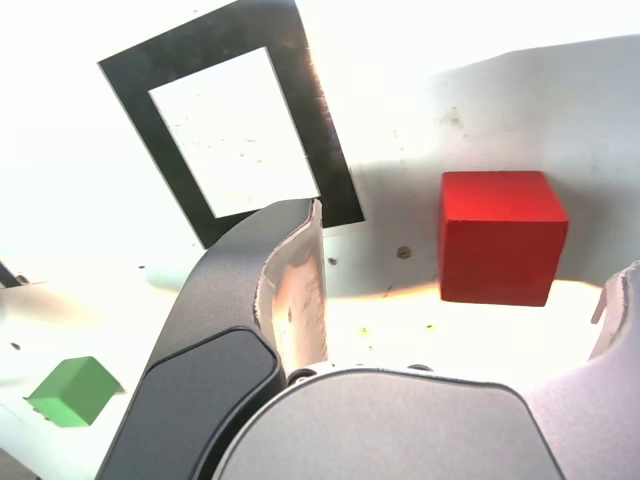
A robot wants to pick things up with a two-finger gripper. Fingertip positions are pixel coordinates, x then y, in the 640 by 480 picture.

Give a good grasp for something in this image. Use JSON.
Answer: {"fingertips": [[400, 177], [568, 272]]}

